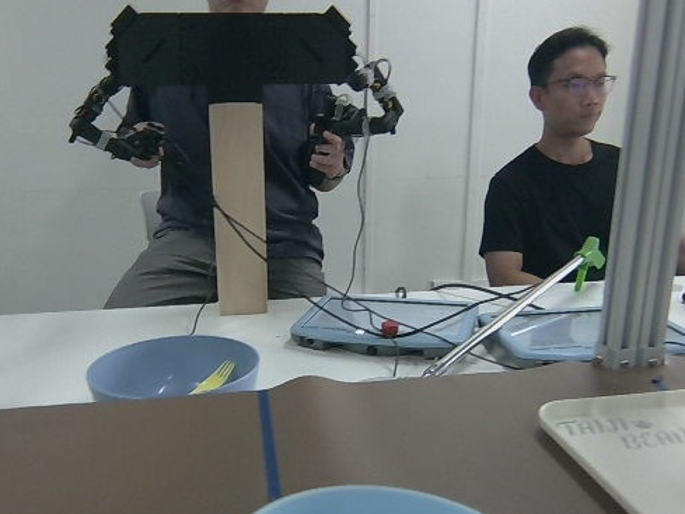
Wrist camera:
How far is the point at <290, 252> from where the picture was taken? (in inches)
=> Close to 62.7 in.
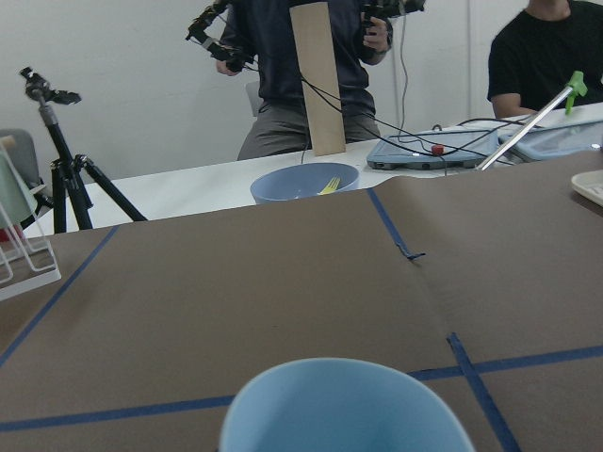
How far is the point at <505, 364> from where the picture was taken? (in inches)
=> Close to 12.3 in.
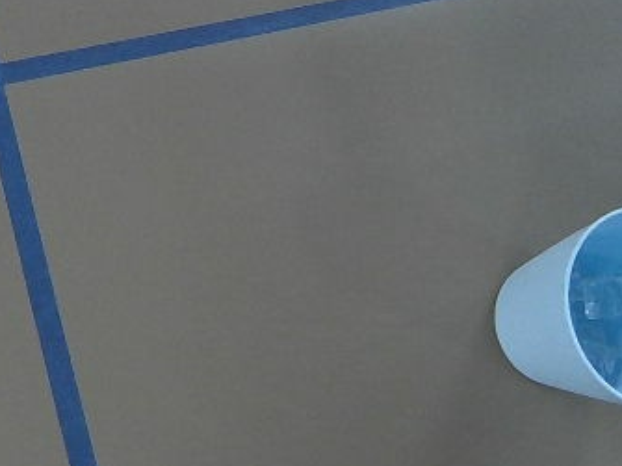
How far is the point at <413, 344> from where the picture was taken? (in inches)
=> Close to 15.3 in.
